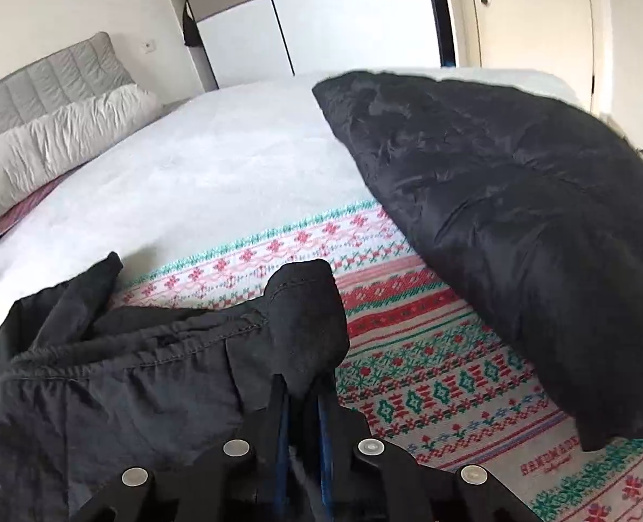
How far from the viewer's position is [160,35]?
1.728m

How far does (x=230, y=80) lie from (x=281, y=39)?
0.548 m

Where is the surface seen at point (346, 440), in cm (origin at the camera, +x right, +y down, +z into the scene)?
(0.7, 4.6, 7.7)

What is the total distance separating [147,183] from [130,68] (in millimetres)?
1743

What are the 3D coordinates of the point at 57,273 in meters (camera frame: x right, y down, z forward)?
(-0.410, 0.008, 0.402)

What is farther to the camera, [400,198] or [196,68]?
[196,68]

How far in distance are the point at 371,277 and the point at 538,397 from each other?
0.505ft

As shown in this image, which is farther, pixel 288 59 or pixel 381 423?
pixel 288 59

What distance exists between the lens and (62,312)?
25.2cm

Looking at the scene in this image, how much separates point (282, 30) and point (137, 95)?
107.3 centimetres

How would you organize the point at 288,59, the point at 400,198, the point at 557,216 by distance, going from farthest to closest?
the point at 288,59, the point at 400,198, the point at 557,216

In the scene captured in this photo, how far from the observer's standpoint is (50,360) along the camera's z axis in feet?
0.652

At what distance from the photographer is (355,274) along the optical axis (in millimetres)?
266

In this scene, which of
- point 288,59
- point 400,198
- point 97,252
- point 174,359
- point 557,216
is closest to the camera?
point 557,216

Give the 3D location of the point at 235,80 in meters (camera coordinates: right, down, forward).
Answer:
(-0.585, -1.295, 2.066)

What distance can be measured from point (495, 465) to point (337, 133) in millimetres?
418

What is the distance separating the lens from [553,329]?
0.127 meters

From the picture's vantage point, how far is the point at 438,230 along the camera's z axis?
0.218m

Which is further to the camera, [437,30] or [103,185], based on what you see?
[437,30]

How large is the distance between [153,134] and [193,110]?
0.638 ft

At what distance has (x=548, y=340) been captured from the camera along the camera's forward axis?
13.0 cm

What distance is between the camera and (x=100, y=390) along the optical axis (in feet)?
0.601

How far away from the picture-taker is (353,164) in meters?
0.414
